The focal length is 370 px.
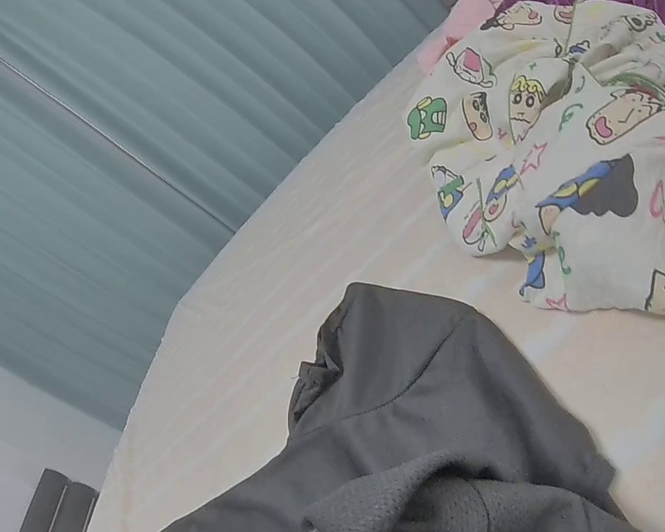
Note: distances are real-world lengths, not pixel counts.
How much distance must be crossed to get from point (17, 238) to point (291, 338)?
1.935 meters

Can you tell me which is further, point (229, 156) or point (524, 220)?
point (229, 156)

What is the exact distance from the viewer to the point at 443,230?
0.338 m

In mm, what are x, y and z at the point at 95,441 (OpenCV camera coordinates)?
(-1551, 1069, 1954)

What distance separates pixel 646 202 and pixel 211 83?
5.393 ft

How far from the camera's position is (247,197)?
1.680 m

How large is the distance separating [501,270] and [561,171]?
85 millimetres

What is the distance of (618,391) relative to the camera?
0.141 metres

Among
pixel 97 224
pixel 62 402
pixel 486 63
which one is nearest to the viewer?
pixel 486 63

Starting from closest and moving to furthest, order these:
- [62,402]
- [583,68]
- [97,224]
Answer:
1. [583,68]
2. [97,224]
3. [62,402]

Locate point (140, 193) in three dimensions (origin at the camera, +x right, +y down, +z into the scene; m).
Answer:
(-0.880, -0.358, 1.620)

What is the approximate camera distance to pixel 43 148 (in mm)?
1440

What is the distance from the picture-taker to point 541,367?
18.1 cm

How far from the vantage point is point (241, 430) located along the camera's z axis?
37.7cm

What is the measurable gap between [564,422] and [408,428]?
10.0 cm

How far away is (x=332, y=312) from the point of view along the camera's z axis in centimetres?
36.8

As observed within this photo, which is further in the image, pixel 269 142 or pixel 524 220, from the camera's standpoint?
pixel 269 142

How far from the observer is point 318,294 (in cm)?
44.9

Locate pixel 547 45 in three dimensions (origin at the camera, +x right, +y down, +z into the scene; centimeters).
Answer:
(17.5, -19.1, 26.9)

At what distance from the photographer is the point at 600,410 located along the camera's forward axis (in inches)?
5.56

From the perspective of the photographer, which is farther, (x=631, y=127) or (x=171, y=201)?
(x=171, y=201)

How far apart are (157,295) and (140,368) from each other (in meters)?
0.541

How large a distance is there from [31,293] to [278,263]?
72.63 inches
